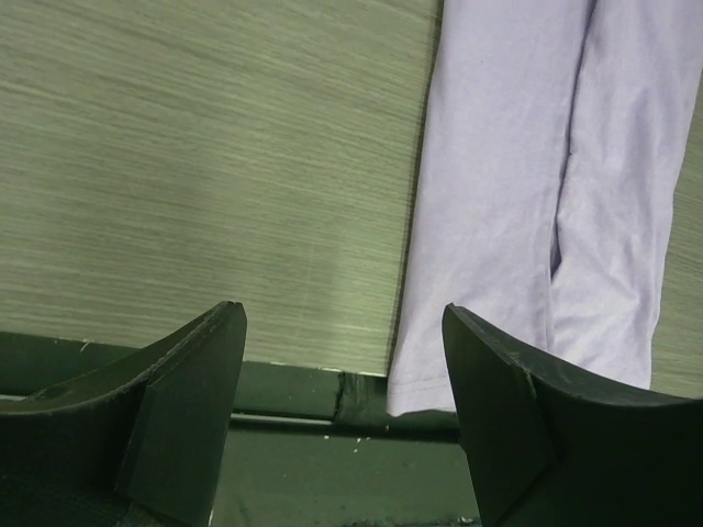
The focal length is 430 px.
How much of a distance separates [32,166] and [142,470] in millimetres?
196

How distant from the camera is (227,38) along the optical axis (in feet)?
0.75

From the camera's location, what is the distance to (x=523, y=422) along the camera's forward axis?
0.08m

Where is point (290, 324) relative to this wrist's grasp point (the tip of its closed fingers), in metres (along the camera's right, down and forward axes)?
(-0.033, 0.016, 0.106)

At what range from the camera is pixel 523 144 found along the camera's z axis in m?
0.29

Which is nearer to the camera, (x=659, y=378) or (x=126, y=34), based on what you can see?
(x=126, y=34)

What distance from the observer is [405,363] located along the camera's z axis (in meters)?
0.28

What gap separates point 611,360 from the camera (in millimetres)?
332

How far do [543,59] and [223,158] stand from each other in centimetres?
22.2

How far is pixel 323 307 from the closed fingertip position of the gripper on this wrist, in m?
0.11

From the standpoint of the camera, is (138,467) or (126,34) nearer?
(138,467)

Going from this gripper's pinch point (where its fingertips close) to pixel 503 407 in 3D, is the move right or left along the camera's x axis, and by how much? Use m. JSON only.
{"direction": "right", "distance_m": 0.036}

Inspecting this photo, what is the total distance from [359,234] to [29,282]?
175mm

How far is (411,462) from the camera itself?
0.29 m

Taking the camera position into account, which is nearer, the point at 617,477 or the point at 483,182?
the point at 617,477

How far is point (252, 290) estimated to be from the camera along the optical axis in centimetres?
24.6

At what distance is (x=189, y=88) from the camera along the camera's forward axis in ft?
0.74

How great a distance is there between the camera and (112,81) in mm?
214

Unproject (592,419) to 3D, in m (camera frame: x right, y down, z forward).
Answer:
(0.034, 0.022, 0.060)

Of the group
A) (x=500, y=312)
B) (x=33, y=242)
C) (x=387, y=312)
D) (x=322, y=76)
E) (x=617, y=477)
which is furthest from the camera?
(x=500, y=312)

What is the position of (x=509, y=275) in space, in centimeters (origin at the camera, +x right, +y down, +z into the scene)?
(10.9, 0.6, 30.0)

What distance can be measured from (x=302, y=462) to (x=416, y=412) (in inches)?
3.33

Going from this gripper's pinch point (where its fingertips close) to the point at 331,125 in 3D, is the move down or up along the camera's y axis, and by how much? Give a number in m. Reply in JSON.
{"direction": "up", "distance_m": 0.100}

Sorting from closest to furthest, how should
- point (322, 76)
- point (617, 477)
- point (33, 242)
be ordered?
1. point (617, 477)
2. point (33, 242)
3. point (322, 76)

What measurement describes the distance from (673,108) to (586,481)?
1.230 ft

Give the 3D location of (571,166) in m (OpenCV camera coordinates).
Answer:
(0.157, -0.071, 0.307)

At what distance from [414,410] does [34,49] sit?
0.29 meters
